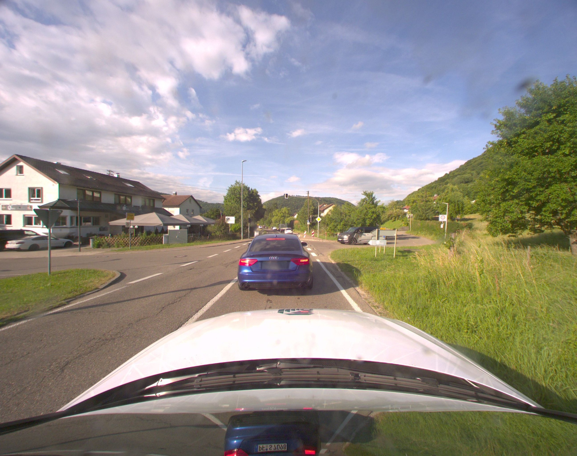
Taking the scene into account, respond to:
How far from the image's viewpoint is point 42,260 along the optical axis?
1493cm

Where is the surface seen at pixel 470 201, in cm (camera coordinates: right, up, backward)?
(954, 132, -1161)

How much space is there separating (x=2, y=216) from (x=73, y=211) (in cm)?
984

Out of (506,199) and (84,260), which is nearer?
(506,199)

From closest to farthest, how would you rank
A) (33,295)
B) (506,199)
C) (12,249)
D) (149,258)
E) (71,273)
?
(33,295) < (71,273) < (506,199) < (149,258) < (12,249)

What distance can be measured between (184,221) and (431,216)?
149ft

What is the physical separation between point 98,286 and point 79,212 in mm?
29382

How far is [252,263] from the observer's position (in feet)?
15.5

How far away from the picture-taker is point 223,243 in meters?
23.1

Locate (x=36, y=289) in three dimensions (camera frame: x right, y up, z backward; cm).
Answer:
(-757, -183, -639)

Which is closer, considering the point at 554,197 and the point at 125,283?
the point at 125,283

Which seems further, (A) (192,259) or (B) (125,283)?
(A) (192,259)

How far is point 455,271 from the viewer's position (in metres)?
5.55

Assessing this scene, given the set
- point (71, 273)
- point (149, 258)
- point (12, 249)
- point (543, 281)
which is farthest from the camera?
point (12, 249)

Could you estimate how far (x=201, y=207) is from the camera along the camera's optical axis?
56.8 m

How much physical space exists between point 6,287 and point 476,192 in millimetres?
21527

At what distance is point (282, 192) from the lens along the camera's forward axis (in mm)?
49169

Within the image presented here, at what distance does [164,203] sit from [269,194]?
24.2 m

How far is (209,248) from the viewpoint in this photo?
18.7 meters

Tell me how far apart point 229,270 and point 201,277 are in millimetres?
1251

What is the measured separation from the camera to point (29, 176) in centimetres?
2481

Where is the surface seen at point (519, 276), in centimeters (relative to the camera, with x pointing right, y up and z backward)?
(575, -124, -546)

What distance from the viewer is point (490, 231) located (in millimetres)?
10676
